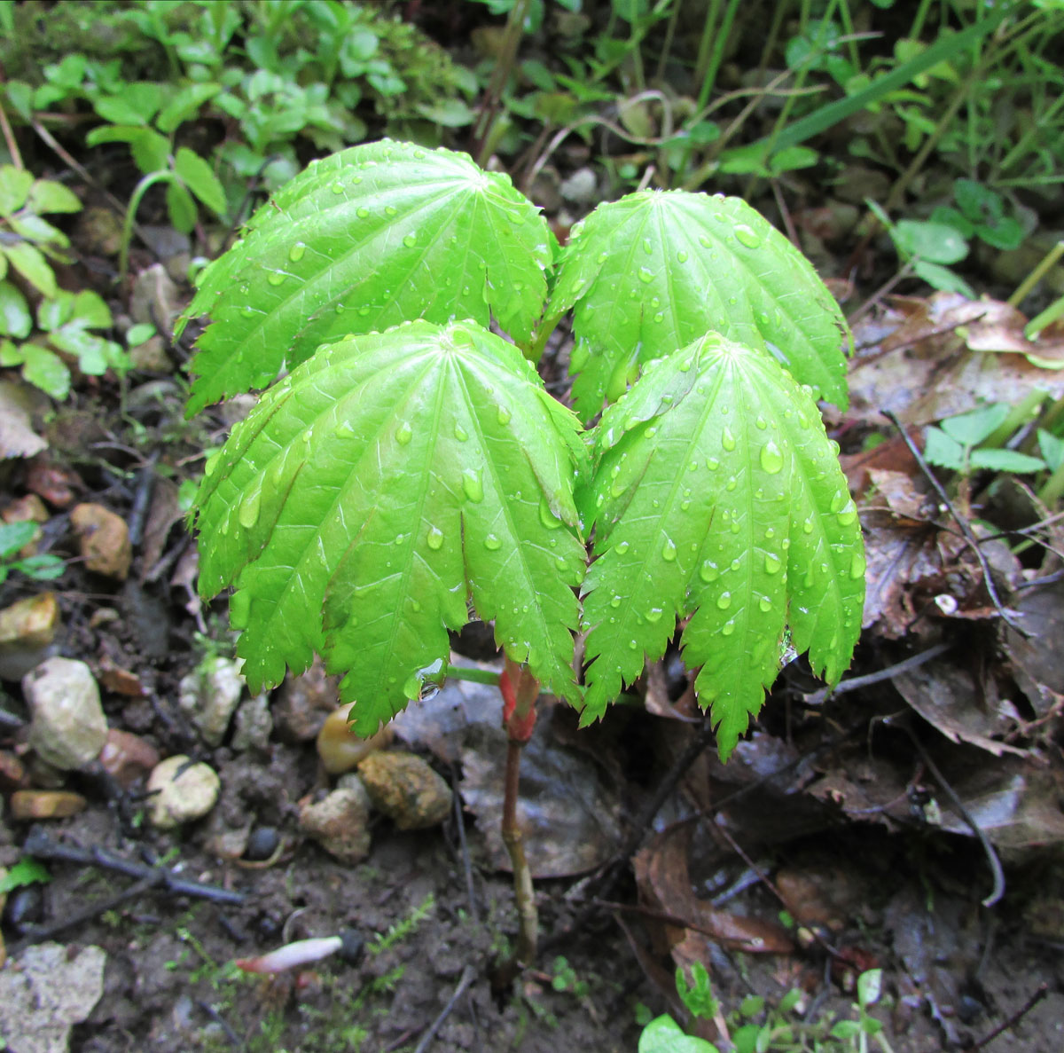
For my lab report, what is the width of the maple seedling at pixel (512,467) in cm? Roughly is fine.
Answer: 9
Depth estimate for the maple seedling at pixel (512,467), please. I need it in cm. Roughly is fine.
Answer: 12
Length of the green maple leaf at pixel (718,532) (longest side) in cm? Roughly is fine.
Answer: 5
